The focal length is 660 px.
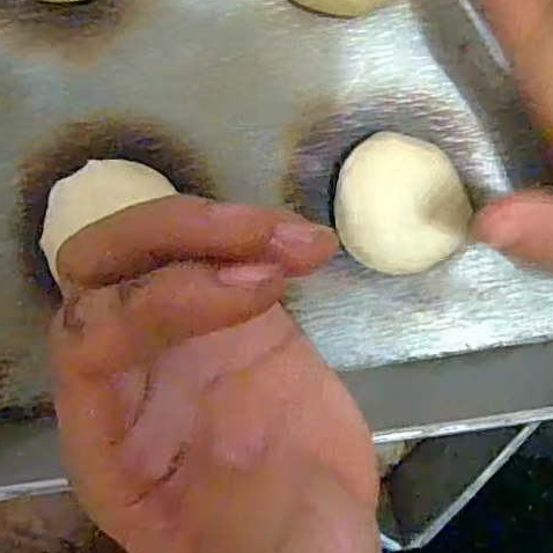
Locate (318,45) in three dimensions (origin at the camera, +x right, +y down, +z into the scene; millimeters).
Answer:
(18, -99, 277)

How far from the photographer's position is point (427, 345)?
29.9 centimetres

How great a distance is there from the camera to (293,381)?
0.692 feet

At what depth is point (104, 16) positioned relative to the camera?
0.906 feet

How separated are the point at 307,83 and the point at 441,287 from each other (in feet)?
0.352

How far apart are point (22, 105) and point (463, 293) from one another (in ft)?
0.682

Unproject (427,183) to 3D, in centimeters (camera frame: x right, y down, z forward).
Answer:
(6.2, -3.8, 26.7)

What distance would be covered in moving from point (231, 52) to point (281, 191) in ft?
0.208

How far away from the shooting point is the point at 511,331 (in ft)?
0.979

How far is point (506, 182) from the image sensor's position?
285 millimetres

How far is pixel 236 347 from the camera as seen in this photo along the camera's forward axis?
0.630ft

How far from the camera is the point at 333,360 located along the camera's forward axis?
0.291 metres

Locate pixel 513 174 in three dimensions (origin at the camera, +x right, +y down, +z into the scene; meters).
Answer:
(0.105, -0.045, 0.284)

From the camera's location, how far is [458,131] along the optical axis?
0.282m

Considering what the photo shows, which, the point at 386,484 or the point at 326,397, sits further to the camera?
the point at 386,484

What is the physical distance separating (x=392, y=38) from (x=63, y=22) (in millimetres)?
139

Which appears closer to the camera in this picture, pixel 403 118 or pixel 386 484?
pixel 403 118

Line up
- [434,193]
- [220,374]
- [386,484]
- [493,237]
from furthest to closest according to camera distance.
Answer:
[386,484]
[434,193]
[493,237]
[220,374]

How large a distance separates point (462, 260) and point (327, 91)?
0.096 meters

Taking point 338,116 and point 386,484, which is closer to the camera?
point 338,116

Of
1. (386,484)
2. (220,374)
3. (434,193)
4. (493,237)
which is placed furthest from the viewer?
(386,484)

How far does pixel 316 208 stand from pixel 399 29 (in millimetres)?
86

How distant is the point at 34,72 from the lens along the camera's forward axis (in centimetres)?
28.2
